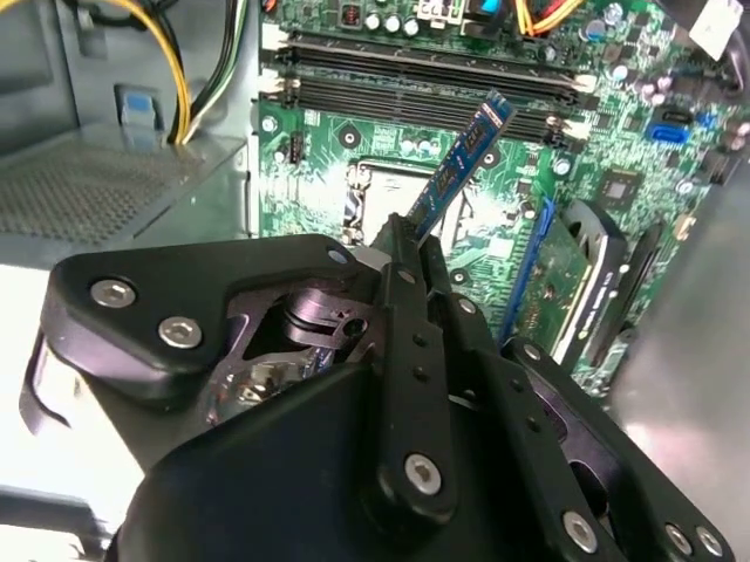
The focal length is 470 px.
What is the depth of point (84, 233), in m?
0.16
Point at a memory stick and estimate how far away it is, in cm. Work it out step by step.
Location: (458, 175)
Opposite edges: (415, 228), (504, 99)
Apparent span = √((504 − 415)² + (228 − 99)²) = 157 px
Actual span ≈ 5.0 cm
Depth = focal length × actual span ÷ apparent span = 470 × 5.0 ÷ 157 = 15.0 cm
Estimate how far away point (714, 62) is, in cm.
21.3
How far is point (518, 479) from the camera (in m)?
0.07
